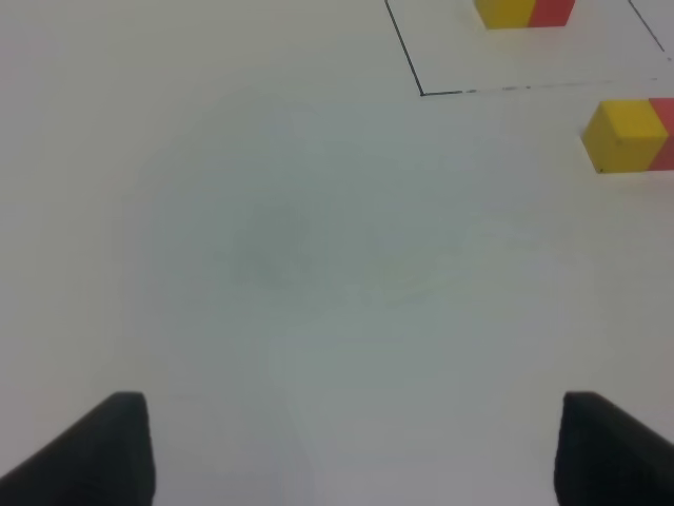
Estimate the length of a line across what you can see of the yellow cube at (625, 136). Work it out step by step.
Actual size ~ 5.2 cm
Endpoints: (624, 99), (627, 172)
Apparent size = sqrt((627 - 624)**2 + (172 - 99)**2) = 73 px
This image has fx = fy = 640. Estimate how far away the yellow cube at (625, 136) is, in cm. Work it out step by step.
Depth = focal length * actual size / apparent size = 640 * 5.2 / 73 = 45.6 cm
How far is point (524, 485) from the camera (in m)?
0.33
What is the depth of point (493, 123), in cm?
49.6
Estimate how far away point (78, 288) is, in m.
0.38
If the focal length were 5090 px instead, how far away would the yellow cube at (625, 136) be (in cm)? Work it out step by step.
Depth = focal length * actual size / apparent size = 5090 * 5.2 / 73 = 362.6 cm
